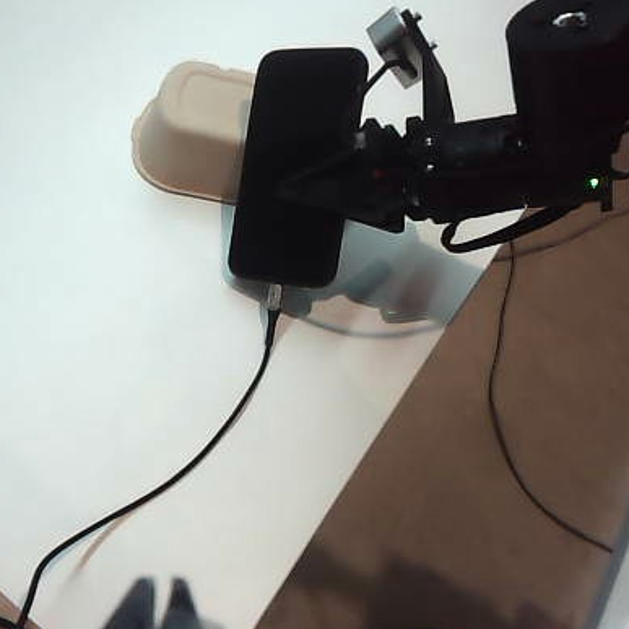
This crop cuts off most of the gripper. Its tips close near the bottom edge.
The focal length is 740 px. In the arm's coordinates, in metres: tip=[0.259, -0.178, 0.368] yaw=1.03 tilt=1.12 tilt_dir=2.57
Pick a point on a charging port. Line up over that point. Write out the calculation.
Charging port: at (273, 281)
Spot straight below the gripper: below the picture
Offset right in the picture ≈ 0.061 m
Offset up in the picture ≈ 0.293 m
Picture right, in the arm's axes = (cos(yaw), sin(yaw)) = (cos(1.03), sin(1.03)) = (0.515, 0.857)
Picture up, in the arm's axes = (-sin(yaw), cos(yaw)) = (-0.857, 0.515)
Move = offset right · picture right + offset up · picture up = 0.061 · (0.515, 0.857) + 0.293 · (-0.857, 0.515) = (-0.220, 0.203) m
Target = tip + move = (0.259, -0.178) + (-0.220, 0.203) = (0.039, 0.025) m
Length of the move = √((-0.220)² + 0.203²) = 0.299 m
Already lined up (within 0.02 m)? 0.299 ≥ 0.02, so no
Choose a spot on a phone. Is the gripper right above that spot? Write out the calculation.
Phone: at (296, 164)
Spot straight below the gripper: below the picture
Offset right in the picture ≈ 0.071 m
Offset up in the picture ≈ 0.358 m
Picture right, in the arm's axes = (cos(yaw), sin(yaw)) = (cos(1.03), sin(1.03)) = (0.515, 0.857)
Picture up, in the arm's axes = (-sin(yaw), cos(yaw)) = (-0.857, 0.515)
Move = offset right · picture right + offset up · picture up = 0.071 · (0.515, 0.857) + 0.358 · (-0.857, 0.515) = (-0.270, 0.245) m
Target = tip + move = (0.259, -0.178) + (-0.270, 0.245) = (-0.011, 0.067) m
Length of the move = √((-0.270)² + 0.245²) = 0.365 m
Lined up (within 0.02 m)? 0.365 ≥ 0.02, so no
